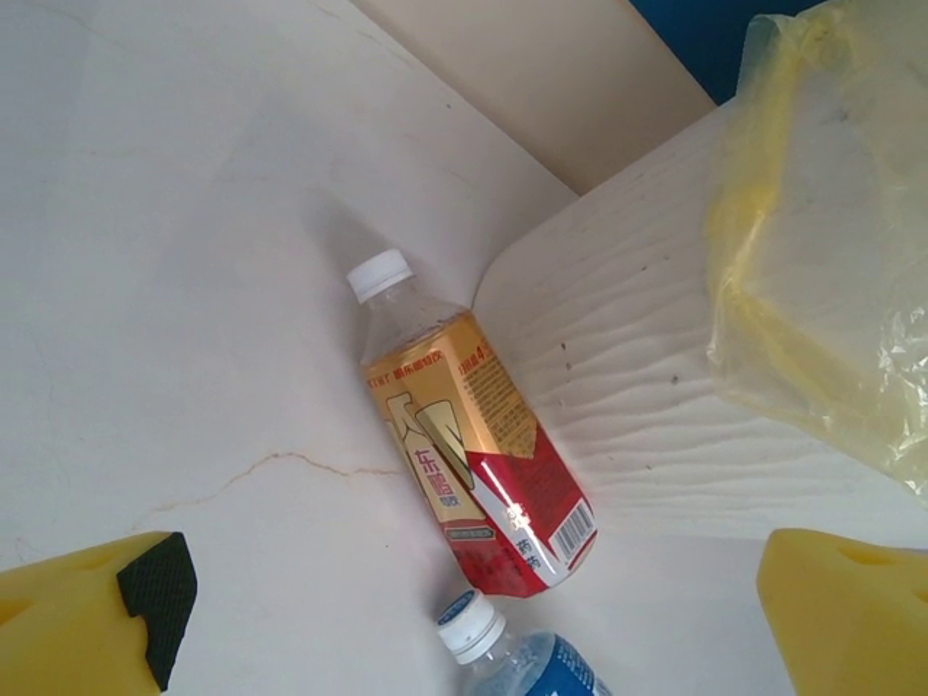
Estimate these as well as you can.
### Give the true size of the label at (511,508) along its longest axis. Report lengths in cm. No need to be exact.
I'd say 13 centimetres.

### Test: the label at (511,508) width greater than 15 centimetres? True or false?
False.

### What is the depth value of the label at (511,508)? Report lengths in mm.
Roughly 265 millimetres.

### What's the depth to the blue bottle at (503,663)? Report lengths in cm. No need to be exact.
About 26 centimetres from the camera.

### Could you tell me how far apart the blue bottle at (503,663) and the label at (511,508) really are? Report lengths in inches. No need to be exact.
Somewhere around 3 inches.

